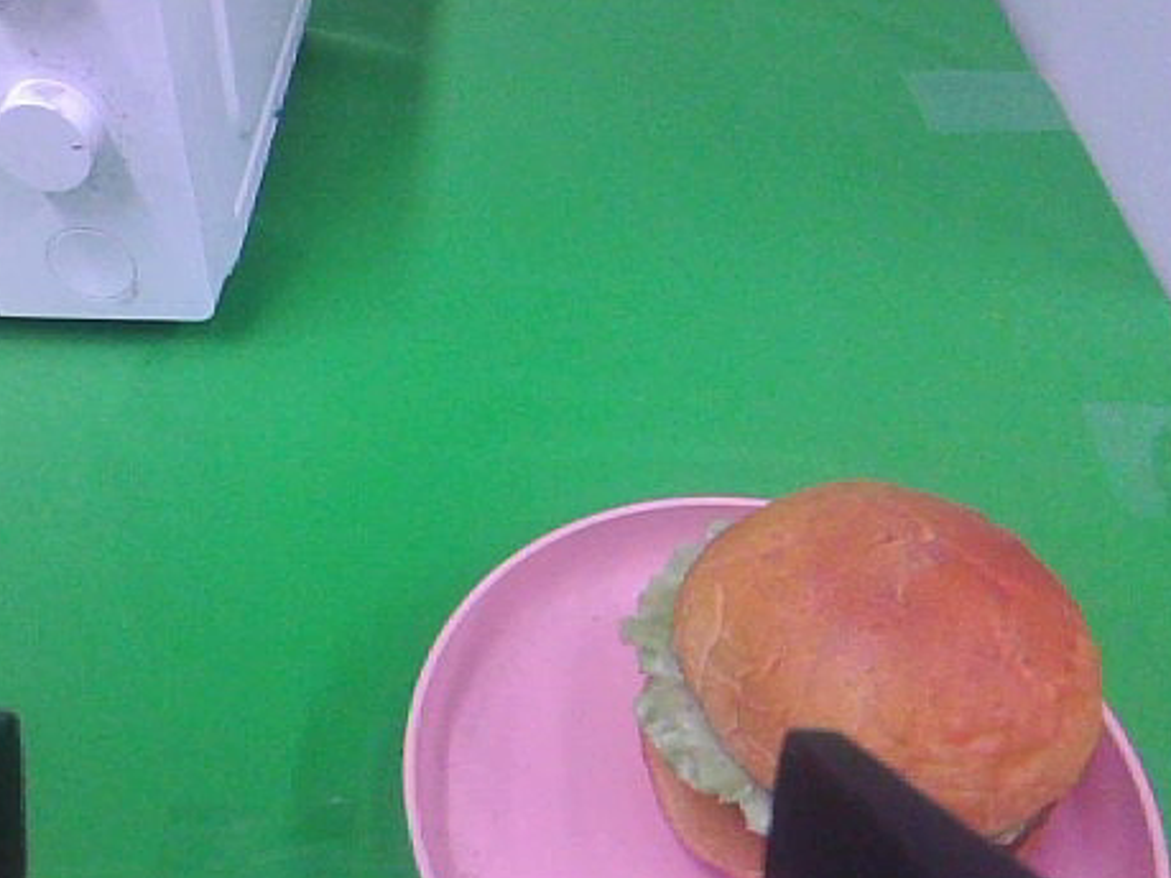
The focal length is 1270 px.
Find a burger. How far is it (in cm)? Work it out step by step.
Pixel: (881, 652)
Edge pixels: (638, 713), (1090, 635)
Size in the image = sqrt((1090 - 638)**2 + (713 - 635)**2) = 459 px
Real size ~ 11.2 cm
Depth = focal length * real size / size in the image = 1270 * 11.2 / 459 = 31.0 cm
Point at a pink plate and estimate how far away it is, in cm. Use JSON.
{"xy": [537, 777], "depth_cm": 39.0}
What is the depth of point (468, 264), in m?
0.563
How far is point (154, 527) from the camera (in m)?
0.465
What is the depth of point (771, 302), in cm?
54.1
